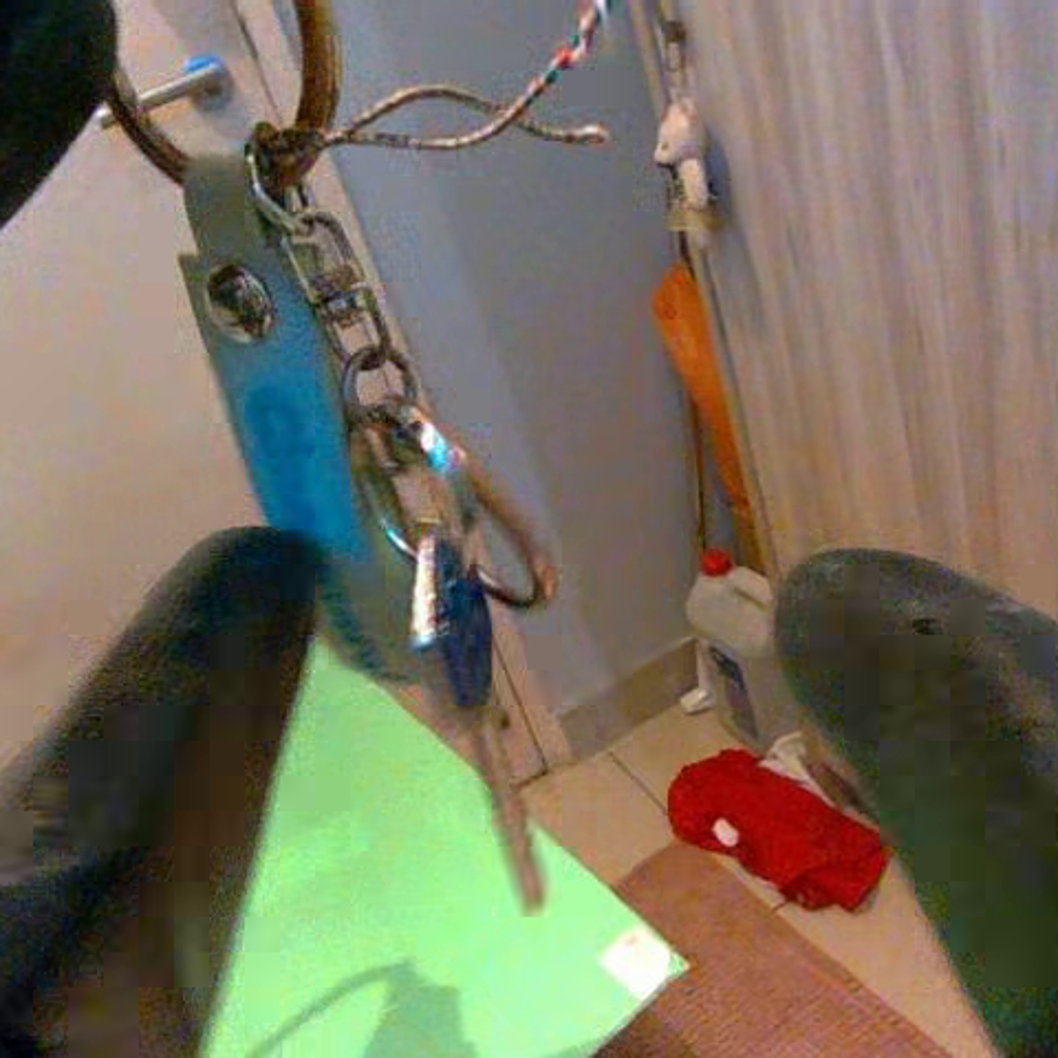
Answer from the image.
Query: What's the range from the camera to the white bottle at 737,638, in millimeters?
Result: 1061mm
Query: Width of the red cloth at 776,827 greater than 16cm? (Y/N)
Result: N
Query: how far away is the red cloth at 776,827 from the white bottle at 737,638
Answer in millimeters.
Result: 218mm
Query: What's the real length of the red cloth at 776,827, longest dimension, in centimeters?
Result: 26.6cm
